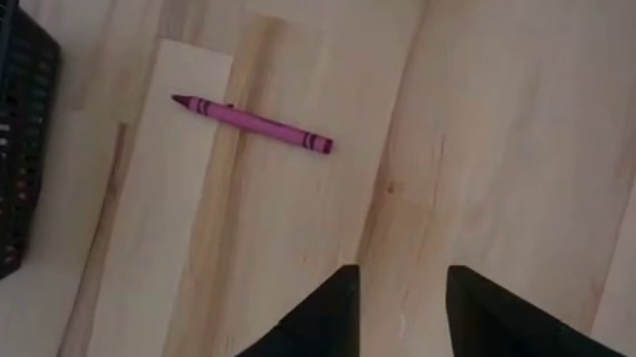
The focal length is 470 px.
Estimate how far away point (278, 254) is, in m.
0.260
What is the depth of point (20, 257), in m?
0.255
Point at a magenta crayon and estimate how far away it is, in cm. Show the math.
Location: (251, 122)
Endpoints: (172, 96), (331, 149)
Apparent span = √((331 - 172)² + (149 - 96)²) = 168 px
True span ≈ 9.1 cm
Depth = focal length · true span / apparent span = 470 · 9.1 / 168 = 25.5 cm
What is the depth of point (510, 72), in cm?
25.4
